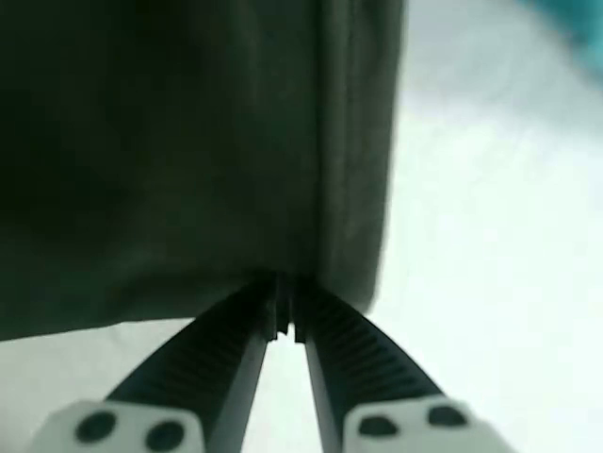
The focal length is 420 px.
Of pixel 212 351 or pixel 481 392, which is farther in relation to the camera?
pixel 481 392

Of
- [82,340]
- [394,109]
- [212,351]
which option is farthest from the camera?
[82,340]

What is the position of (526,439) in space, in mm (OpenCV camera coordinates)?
(93, 92, 184)

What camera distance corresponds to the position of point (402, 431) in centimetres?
7.2

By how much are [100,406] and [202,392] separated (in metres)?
0.018

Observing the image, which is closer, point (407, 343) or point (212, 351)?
point (212, 351)

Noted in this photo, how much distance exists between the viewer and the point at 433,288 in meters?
0.155

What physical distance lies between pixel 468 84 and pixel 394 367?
3.35 inches

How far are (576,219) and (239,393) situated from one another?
4.85 inches

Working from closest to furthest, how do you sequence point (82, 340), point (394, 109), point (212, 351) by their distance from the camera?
1. point (212, 351)
2. point (394, 109)
3. point (82, 340)

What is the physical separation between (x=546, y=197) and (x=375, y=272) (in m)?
0.061

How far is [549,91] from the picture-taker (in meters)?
0.127

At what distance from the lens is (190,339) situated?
0.098 metres

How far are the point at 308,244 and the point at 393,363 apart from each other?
5.8 cm

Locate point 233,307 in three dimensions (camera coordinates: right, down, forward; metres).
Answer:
(-0.020, 0.021, 0.112)

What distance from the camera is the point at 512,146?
0.439 ft

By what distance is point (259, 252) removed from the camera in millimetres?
144

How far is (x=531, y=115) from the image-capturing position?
0.426 ft

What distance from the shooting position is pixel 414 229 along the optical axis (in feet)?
0.477

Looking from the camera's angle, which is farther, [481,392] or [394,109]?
[481,392]

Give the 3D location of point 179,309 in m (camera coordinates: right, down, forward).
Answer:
(-0.047, 0.029, 0.152)

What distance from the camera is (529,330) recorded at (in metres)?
0.162

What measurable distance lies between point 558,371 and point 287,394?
0.109 metres
